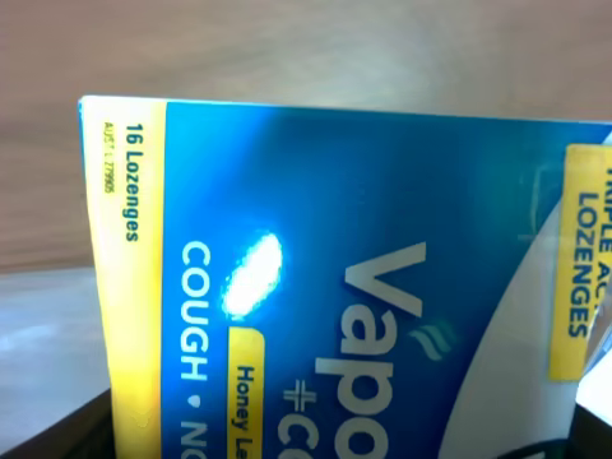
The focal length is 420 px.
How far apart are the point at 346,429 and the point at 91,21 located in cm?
25.9

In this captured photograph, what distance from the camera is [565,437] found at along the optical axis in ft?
0.20

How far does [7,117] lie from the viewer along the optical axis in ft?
0.83

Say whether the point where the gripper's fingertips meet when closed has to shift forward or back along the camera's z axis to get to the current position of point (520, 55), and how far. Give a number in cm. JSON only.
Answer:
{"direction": "forward", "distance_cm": 11.0}

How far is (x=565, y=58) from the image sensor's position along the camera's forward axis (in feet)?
0.66

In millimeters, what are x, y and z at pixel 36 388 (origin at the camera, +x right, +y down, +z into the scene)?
(-176, 104, 280)

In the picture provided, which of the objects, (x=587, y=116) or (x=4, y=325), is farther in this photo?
(x=4, y=325)

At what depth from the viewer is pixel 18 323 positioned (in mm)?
274

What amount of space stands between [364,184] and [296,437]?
0.04m

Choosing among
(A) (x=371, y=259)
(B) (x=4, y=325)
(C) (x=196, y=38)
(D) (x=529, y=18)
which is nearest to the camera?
(A) (x=371, y=259)

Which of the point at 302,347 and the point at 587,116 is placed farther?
the point at 587,116

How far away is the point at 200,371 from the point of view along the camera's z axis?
2.48 inches

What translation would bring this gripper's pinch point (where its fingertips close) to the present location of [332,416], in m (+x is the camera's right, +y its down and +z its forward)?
(-0.002, -0.007, -0.033)

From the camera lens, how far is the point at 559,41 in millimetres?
201

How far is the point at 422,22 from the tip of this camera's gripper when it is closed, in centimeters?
19.1

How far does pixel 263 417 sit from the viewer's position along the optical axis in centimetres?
6.3

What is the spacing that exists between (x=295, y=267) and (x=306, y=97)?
0.18 m

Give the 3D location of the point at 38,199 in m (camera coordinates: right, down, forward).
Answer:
(-0.161, -0.018, 0.258)

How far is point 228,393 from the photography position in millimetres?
63

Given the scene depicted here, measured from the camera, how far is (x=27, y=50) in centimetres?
24.3

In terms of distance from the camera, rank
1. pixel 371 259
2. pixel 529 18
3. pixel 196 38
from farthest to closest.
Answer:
pixel 196 38, pixel 529 18, pixel 371 259

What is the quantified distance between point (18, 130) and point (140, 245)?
0.25 metres

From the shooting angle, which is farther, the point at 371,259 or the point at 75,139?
the point at 75,139

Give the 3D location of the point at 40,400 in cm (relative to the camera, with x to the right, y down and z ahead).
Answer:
(-17.4, 11.3, 28.1)

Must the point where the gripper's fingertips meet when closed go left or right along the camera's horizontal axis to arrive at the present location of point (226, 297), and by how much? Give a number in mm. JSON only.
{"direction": "left", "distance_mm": 17}
